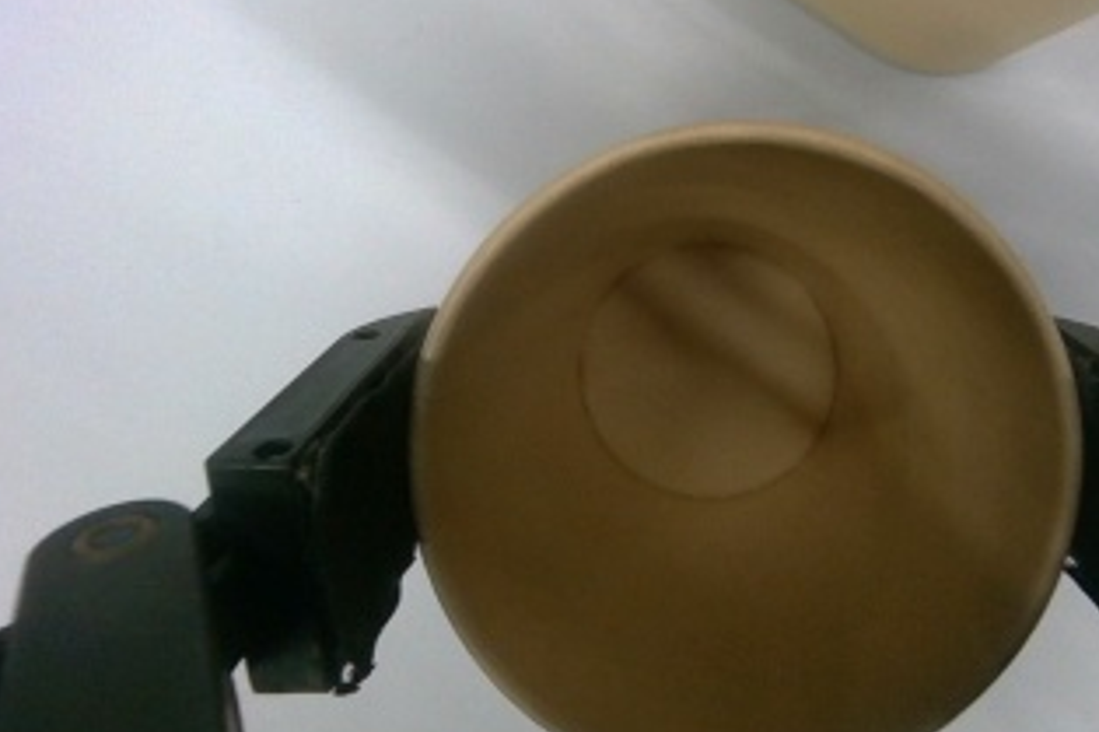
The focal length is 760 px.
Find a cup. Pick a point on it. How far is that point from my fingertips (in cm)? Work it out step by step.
Where the fingertips would meet: at (709, 366), depth ≈ 11.2 cm
Cup: at (750, 429), depth ≈ 15.7 cm
Forward = object depth − fingertip depth = 15.7 − 11.2 = 4.5 cm
Right of the fingertips ≈ 1.2 cm
Down from the fingertips ≈ 1.6 cm
Total distance = √(forward² + right² + down²) = √(4.5² + 1.2² + 1.6²) = 4.9 cm
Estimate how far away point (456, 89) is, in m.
0.162
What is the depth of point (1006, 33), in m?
0.122
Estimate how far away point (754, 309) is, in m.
0.153
